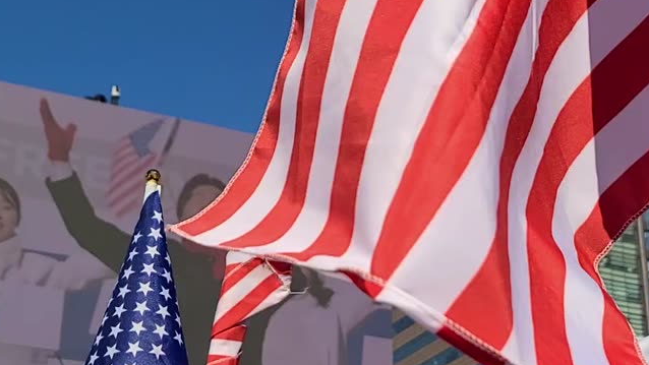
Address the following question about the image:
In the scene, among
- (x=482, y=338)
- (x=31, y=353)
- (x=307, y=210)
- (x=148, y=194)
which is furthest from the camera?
(x=31, y=353)

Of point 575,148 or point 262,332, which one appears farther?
point 262,332

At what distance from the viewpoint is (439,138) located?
132 inches

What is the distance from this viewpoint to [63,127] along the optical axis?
26897 millimetres

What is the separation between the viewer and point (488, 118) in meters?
3.48

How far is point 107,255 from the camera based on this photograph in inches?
1023

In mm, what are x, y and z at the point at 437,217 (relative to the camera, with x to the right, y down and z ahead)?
(305, 93, 3190)

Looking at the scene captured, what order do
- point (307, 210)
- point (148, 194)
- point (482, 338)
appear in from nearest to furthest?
point (482, 338)
point (307, 210)
point (148, 194)

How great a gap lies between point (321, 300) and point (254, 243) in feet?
81.0

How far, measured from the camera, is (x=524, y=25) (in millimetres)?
3752

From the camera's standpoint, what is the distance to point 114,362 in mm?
4624

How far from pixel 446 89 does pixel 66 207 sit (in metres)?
23.4

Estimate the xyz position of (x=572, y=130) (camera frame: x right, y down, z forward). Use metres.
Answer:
(0.80, -0.17, 3.84)

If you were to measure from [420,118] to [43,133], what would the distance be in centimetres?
2415

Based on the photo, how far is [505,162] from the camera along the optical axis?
3573 mm

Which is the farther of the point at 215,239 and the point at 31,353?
the point at 31,353

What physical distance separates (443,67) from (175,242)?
24484 millimetres

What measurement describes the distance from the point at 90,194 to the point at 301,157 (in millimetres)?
23236

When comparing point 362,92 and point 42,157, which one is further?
point 42,157

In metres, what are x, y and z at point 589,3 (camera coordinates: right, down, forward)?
(0.87, -0.59, 3.95)

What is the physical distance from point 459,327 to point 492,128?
2.72 feet

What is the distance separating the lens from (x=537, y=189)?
12.1 ft

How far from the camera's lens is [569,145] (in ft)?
12.5
